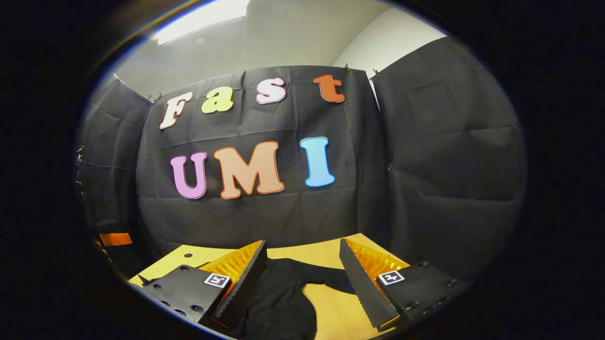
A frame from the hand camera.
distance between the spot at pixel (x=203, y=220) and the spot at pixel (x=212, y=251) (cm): 20.4
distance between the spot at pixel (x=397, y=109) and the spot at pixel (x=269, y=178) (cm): 96.0
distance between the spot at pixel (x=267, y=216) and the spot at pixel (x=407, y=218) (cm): 87.7
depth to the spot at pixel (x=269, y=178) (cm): 78.5
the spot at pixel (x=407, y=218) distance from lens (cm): 82.4
